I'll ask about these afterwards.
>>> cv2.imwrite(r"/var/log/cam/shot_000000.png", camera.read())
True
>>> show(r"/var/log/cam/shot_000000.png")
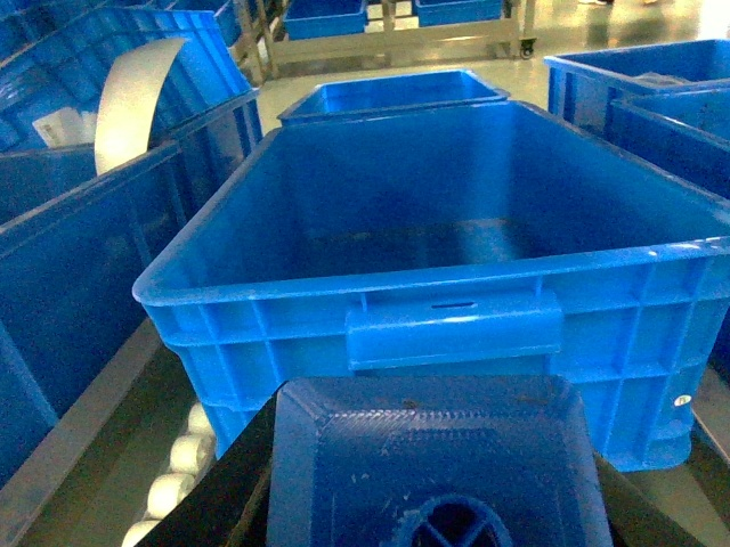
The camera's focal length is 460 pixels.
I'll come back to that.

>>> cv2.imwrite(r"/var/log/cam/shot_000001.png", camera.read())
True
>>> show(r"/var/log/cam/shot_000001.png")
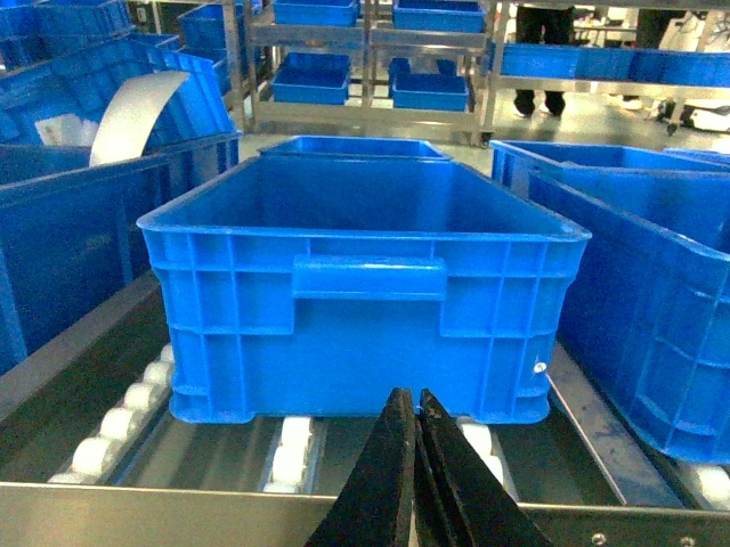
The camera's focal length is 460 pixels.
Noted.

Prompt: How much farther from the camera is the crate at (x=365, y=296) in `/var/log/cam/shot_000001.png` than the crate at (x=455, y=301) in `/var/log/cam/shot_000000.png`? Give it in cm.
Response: 8.9

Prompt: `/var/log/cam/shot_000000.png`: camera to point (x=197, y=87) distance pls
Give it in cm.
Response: 74.1

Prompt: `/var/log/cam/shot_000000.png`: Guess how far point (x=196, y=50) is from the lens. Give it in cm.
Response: 78.4

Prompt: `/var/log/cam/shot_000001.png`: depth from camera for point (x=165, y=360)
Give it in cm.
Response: 46.4

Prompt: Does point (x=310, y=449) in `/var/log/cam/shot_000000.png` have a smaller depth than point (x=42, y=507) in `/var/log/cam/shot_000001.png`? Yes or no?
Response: Yes.

